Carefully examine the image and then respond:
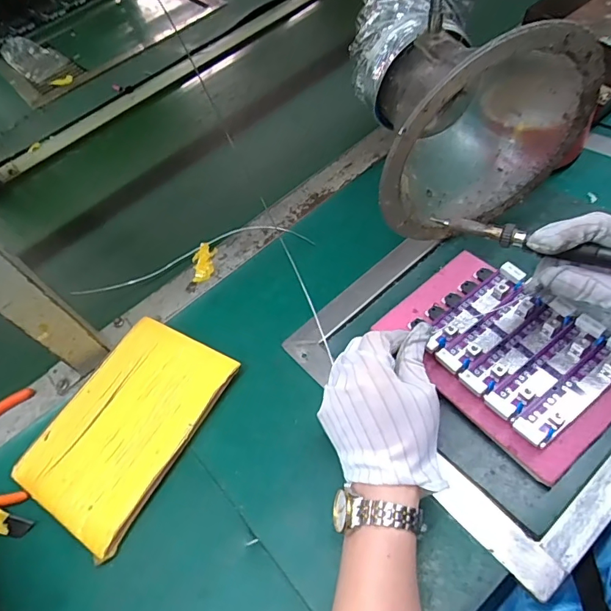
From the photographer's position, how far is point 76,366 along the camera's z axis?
0.479m

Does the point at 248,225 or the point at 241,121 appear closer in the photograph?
the point at 248,225

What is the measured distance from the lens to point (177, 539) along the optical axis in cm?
37.9

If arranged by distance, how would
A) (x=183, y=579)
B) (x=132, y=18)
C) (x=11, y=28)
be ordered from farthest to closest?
(x=11, y=28), (x=132, y=18), (x=183, y=579)

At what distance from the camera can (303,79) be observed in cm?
72.3

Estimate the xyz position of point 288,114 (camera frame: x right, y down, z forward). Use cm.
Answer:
(-2.8, -30.9, 73.8)

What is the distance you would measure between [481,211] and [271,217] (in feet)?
0.818

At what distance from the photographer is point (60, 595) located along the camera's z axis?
37.5 centimetres

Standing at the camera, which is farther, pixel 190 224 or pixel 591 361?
pixel 190 224

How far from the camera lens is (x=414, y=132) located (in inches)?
14.42

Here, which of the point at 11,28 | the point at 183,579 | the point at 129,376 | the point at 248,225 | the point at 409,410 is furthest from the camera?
the point at 11,28

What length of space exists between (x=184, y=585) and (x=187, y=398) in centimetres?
15.3

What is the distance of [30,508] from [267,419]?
0.751 ft

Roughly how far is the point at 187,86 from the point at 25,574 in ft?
2.424

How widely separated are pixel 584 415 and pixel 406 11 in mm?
414

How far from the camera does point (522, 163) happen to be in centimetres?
47.9

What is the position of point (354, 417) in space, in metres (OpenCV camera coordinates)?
(0.035, 0.079, 0.324)

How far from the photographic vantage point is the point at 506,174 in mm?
488

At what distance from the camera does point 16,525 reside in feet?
1.357

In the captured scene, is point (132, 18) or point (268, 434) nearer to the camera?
point (268, 434)

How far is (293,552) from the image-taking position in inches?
14.15

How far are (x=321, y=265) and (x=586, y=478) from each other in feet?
1.056

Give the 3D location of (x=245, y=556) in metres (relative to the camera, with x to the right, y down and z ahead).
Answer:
(-0.048, 0.199, 0.364)
